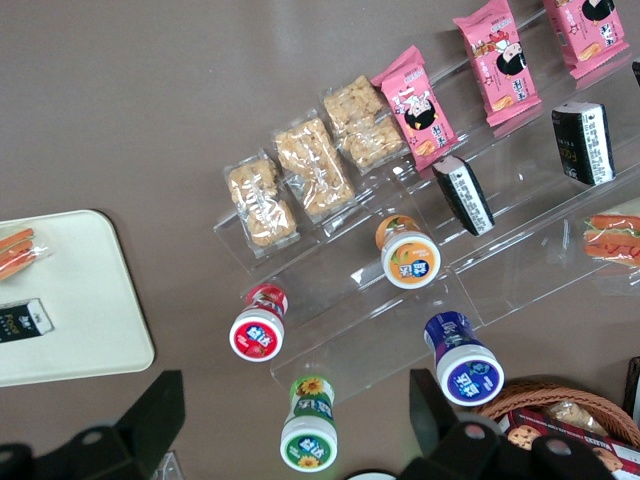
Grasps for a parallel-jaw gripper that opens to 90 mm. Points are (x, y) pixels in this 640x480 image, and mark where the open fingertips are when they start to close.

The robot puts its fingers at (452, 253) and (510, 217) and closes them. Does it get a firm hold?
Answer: No

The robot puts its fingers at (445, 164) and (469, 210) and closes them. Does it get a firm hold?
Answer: No

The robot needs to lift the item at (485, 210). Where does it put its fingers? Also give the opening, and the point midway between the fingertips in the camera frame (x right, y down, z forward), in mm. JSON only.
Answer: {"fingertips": [[438, 206], [483, 182]], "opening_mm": 51, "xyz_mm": [142, -48, 401]}

